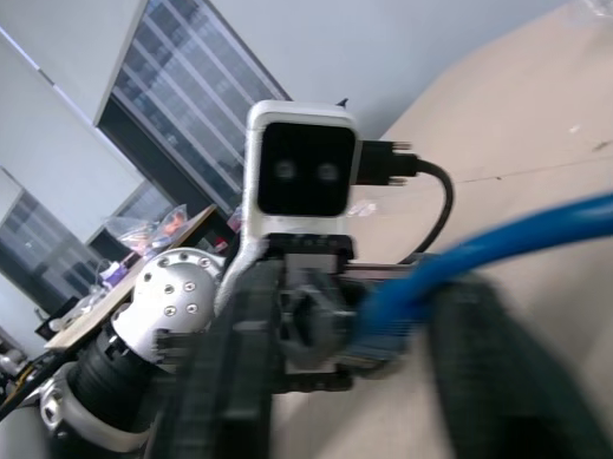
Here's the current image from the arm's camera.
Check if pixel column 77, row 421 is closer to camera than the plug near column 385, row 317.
No.
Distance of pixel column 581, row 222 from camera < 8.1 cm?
Yes.
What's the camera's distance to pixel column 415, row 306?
About 8.5 cm.
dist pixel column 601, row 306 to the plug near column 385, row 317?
About 17.2 cm.
